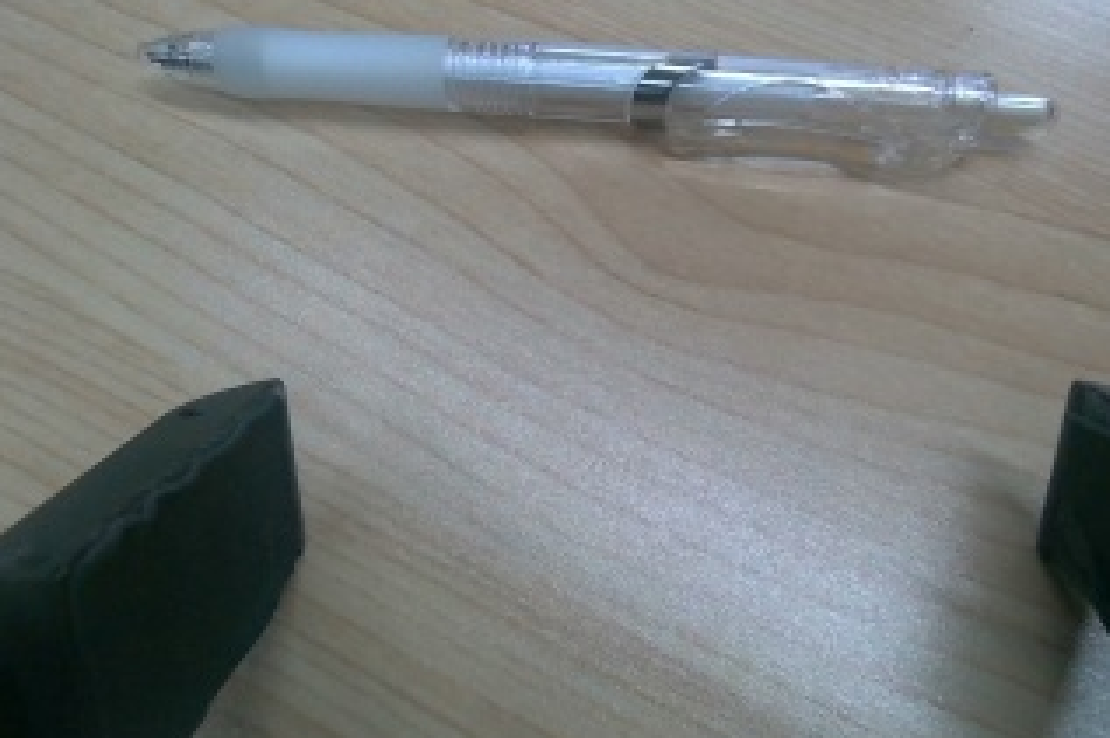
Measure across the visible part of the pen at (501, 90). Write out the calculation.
Actual size ~ 14.5 cm
Edge pixels: (151, 63), (1027, 132)
Apparent size = sqrt((1027 - 151)**2 + (132 - 63)**2) = 879 px
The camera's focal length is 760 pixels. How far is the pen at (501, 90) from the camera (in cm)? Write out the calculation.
Depth = focal length * actual size / apparent size = 760 * 14.5 / 879 = 12.5 cm
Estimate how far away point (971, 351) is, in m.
0.110
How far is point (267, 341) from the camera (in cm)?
11.1
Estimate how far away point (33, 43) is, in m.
0.138
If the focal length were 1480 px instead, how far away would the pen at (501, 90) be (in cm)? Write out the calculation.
Depth = focal length * actual size / apparent size = 1480 * 14.5 / 879 = 24.4 cm
